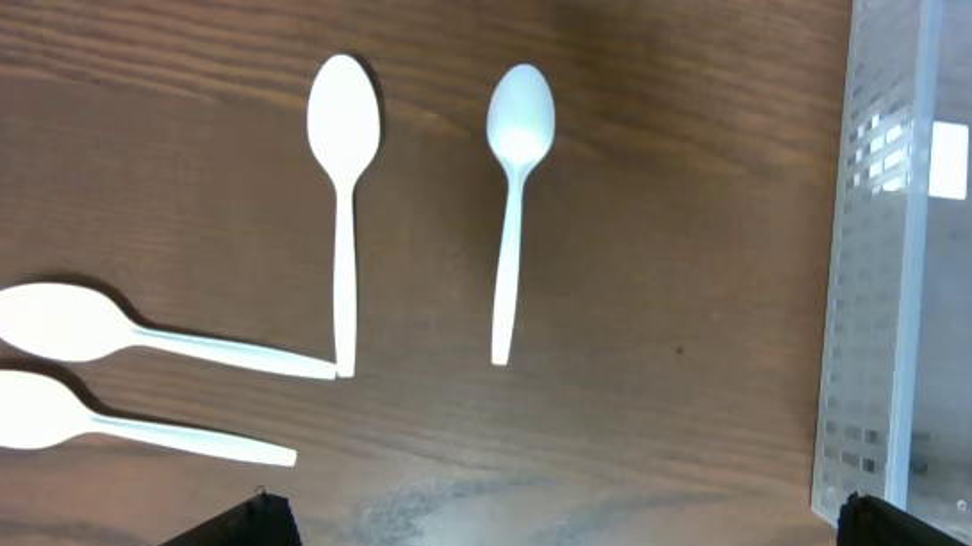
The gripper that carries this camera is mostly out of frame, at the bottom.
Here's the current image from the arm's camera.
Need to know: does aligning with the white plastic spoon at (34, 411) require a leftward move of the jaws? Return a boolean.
true

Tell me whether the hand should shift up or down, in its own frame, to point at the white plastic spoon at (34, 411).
down

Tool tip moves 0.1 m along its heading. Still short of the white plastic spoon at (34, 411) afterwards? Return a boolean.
true

